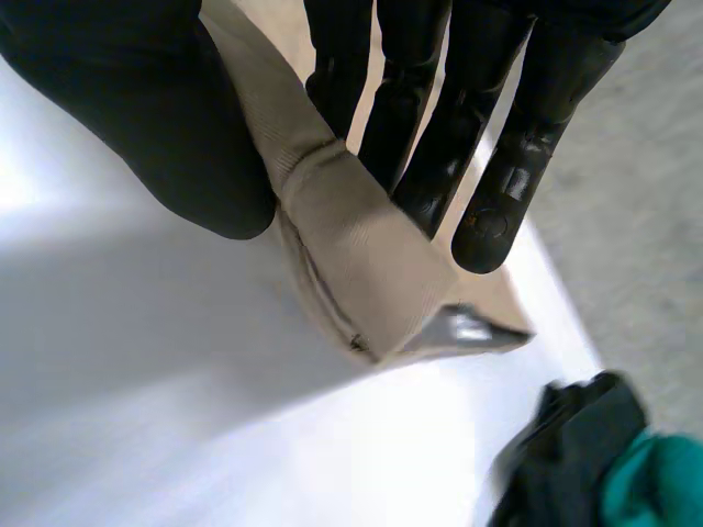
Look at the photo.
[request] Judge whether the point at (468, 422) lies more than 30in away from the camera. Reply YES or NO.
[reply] NO
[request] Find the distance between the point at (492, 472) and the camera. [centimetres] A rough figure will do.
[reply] 30cm
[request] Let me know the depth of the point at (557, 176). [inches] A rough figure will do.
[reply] 24in
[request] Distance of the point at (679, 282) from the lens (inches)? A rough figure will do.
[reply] 21in
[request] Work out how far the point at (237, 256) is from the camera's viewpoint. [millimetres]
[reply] 218mm
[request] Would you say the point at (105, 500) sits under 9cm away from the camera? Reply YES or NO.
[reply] NO
